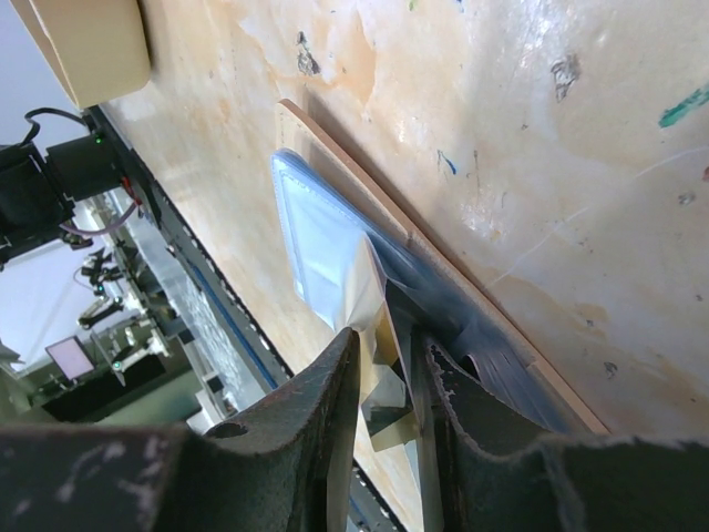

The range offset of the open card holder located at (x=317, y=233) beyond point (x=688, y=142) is 9.6 cm.
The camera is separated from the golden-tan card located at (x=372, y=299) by 13.8 cm.
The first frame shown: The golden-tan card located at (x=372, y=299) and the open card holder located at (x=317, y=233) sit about 3.2 cm from each other.
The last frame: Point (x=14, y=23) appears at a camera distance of 70.1 cm.
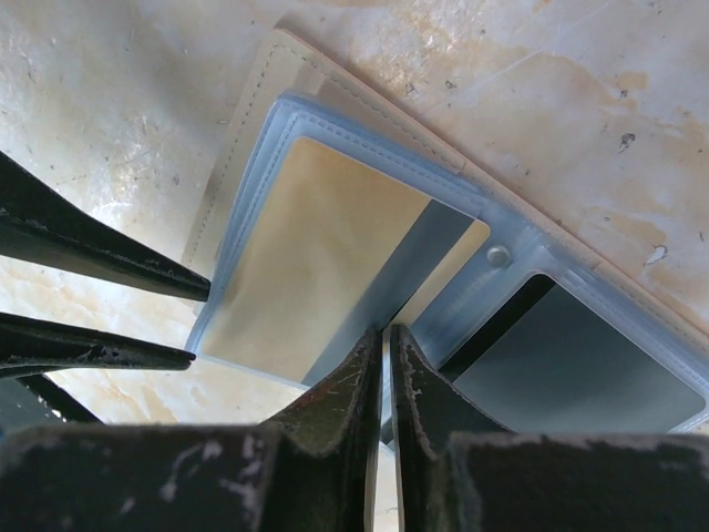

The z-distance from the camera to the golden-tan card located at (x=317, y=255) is 13.9 cm.
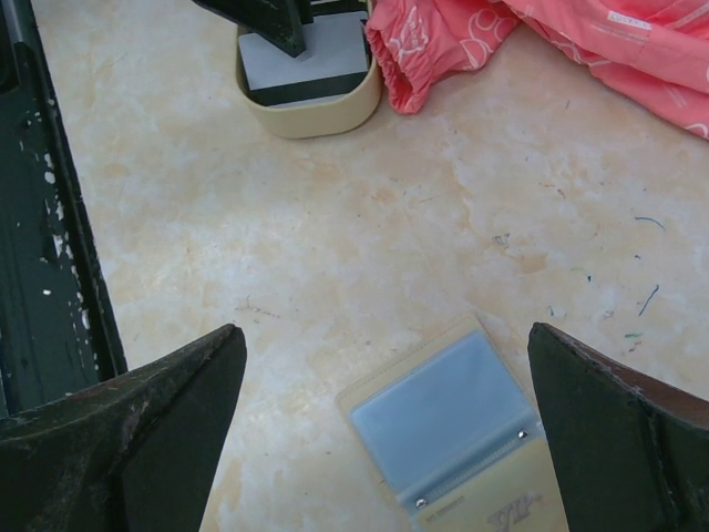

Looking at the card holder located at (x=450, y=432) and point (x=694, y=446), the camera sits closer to point (x=694, y=446).
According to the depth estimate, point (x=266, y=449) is 30.5 cm from the camera.
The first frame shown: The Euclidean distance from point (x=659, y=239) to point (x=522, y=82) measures 3.4 cm.
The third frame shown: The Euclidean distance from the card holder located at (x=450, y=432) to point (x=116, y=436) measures 22.9 cm.
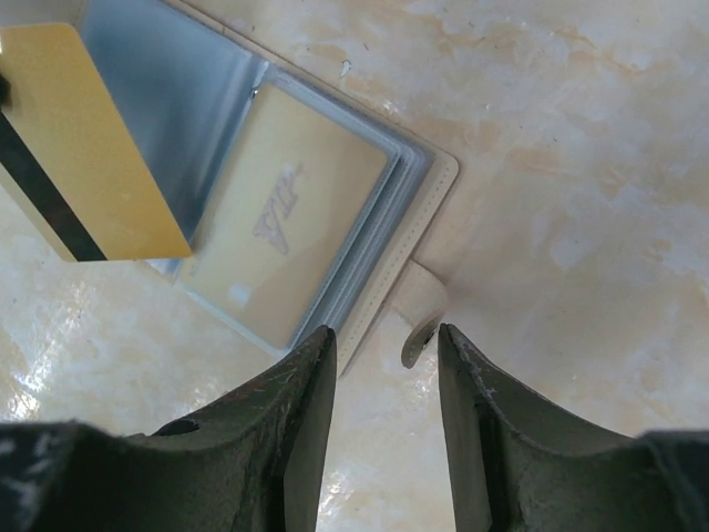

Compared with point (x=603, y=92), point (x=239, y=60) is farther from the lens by 2.4 cm.
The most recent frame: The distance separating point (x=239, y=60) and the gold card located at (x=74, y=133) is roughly 6.1 cm.
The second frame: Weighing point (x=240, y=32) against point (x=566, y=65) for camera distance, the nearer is point (x=566, y=65).
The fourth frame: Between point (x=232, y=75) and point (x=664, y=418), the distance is 20.7 cm.
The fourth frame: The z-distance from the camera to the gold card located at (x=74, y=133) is 15.3 cm.
